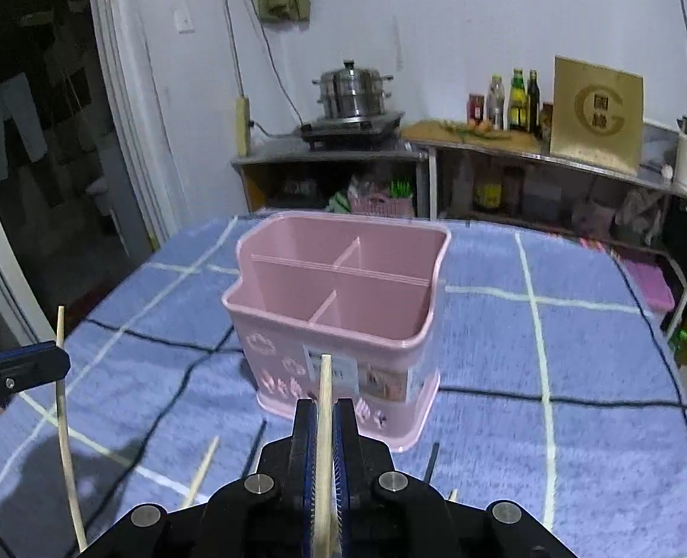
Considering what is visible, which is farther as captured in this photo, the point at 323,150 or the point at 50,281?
the point at 50,281

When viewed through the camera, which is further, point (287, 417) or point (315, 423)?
point (287, 417)

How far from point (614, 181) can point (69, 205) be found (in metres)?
3.958

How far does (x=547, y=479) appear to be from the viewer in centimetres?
20.6

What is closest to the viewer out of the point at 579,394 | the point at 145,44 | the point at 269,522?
the point at 269,522

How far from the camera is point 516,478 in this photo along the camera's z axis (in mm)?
213

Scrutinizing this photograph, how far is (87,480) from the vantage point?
0.754 ft

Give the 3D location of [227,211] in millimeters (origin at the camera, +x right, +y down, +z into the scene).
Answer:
(-449, -270, 1369)

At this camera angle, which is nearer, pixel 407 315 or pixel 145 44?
pixel 407 315

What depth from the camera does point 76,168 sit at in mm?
2550

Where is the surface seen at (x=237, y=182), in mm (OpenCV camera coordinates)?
(-414, -390, 1380)

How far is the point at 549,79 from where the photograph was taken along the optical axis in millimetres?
1118

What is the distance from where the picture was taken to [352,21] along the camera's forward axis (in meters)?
1.307

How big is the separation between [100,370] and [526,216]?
1.458 metres

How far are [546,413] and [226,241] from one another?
0.529 metres

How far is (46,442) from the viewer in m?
0.262

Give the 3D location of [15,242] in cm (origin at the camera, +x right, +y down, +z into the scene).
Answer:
(-279.3, -41.8, 217.9)

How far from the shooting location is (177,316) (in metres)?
0.429

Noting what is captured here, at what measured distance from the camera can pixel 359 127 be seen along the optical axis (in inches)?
45.47

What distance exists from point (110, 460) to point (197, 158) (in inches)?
44.93

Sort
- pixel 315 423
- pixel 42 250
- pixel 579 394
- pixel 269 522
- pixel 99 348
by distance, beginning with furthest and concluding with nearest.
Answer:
1. pixel 42 250
2. pixel 99 348
3. pixel 579 394
4. pixel 315 423
5. pixel 269 522

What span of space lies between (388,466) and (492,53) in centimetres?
156.3

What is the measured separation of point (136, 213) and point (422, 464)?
1.886 m
